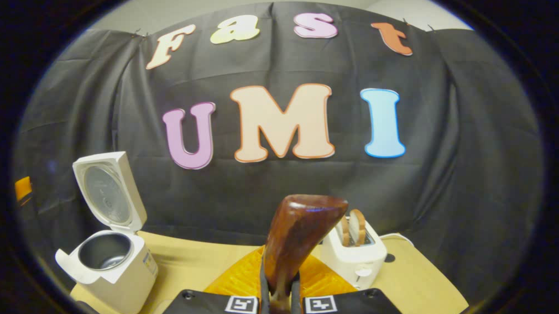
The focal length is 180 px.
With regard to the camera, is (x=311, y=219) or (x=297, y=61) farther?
(x=297, y=61)

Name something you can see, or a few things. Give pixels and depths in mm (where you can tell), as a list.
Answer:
- open rice cooker (111,271)
- wooden spoon (300,231): 70 mm

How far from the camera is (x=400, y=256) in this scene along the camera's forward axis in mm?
440

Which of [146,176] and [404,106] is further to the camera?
[146,176]

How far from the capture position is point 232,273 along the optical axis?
8.5 cm

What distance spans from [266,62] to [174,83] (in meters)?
0.431

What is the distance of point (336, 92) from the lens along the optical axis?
0.652 meters

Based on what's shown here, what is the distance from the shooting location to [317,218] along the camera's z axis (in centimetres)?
6.9

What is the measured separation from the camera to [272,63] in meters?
0.658

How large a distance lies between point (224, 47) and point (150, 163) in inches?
28.12

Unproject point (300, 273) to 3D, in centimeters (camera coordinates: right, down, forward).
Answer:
(1.4, 8.3, 9.0)

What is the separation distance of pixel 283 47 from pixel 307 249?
844 millimetres

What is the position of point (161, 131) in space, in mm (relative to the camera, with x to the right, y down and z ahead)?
(-545, -151, 690)

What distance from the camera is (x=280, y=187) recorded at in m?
0.690

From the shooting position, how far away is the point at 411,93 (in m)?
0.619

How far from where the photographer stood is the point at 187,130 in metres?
0.693

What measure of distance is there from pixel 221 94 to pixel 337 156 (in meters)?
0.545

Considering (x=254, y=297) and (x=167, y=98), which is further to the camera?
(x=167, y=98)
